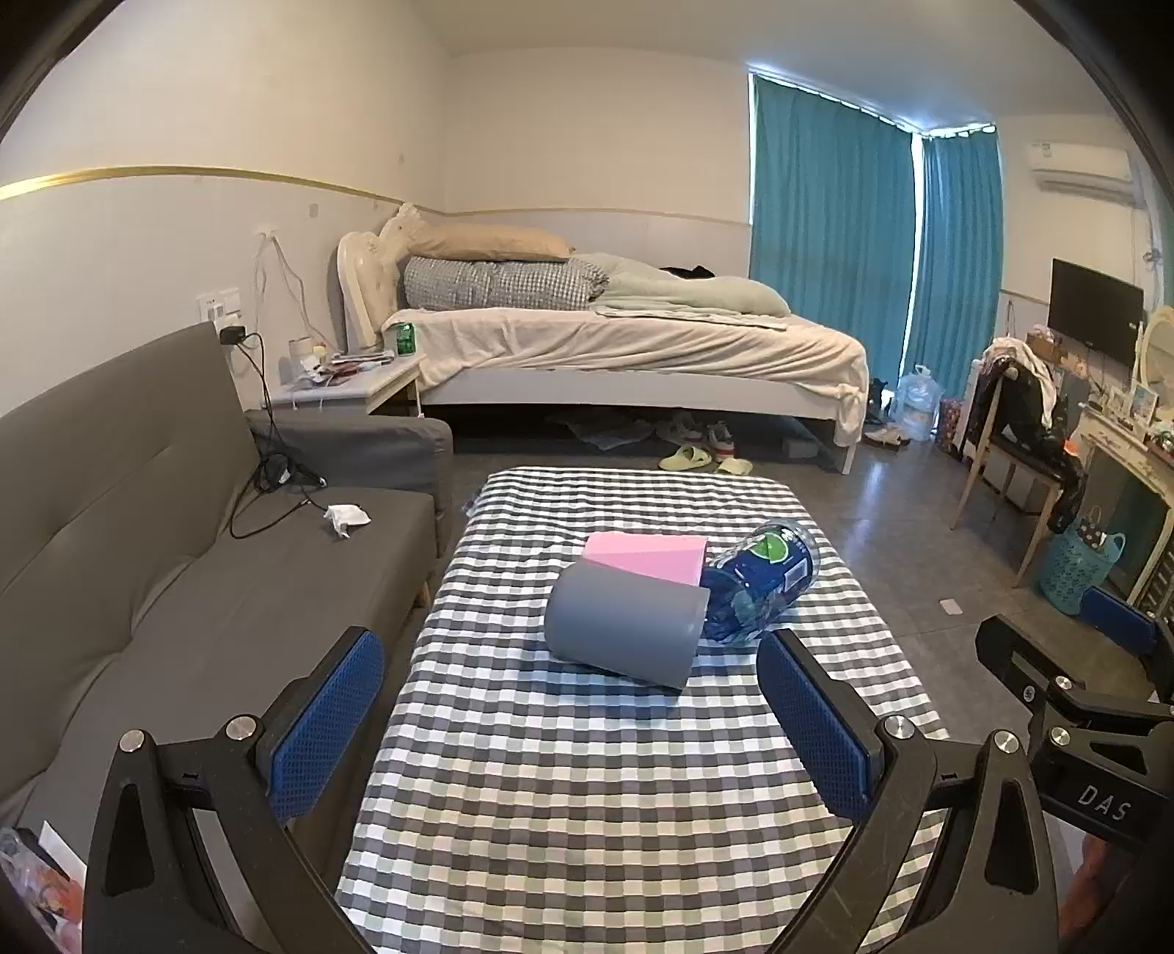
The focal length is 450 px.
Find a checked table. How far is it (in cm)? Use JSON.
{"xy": [572, 807], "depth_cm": 21.4}
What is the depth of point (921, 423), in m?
2.244
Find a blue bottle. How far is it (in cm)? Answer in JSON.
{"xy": [759, 580], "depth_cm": 30.2}
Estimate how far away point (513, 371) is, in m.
1.619
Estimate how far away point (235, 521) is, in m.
0.814
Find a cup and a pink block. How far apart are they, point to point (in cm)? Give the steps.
Cup: pixel (625, 630), depth ≈ 27.4 cm
Pink block: pixel (646, 555), depth ≈ 34.1 cm
Offset across the image ≈ 4.6 cm
Depth offset = 34.1 − 27.4 = 6.7 cm
Distance = √(offset across the image² + depth offset²) = √(4.6² + 6.7²) = 8.1 cm
